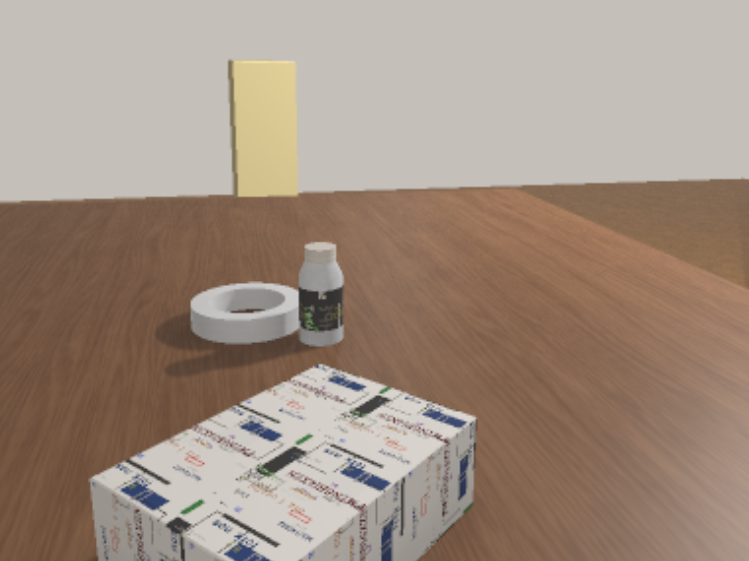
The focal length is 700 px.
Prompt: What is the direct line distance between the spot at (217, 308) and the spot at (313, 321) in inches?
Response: 5.2 inches

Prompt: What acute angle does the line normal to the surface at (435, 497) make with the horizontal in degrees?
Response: 0 deg

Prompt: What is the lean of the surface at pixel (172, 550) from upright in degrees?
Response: 0 deg

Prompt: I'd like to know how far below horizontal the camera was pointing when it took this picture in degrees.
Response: 18 deg

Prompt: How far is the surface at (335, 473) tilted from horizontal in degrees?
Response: 0 deg

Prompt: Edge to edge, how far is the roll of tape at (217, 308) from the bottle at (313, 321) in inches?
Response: 0.4 inches

